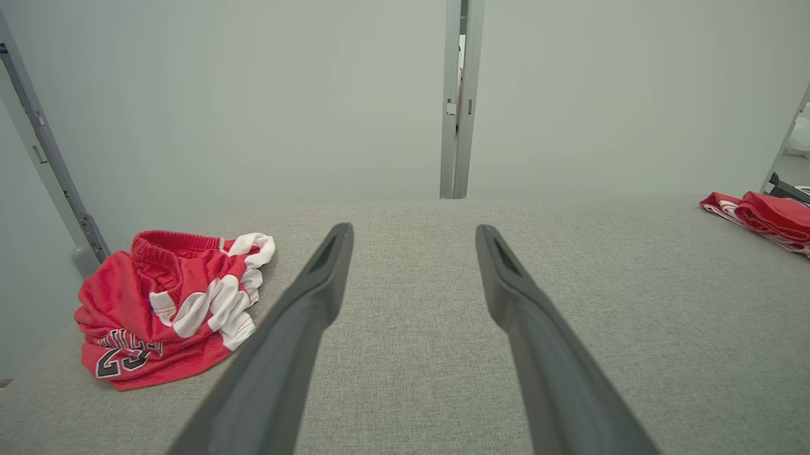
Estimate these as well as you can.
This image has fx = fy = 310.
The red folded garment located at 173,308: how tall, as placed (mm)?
62 millimeters
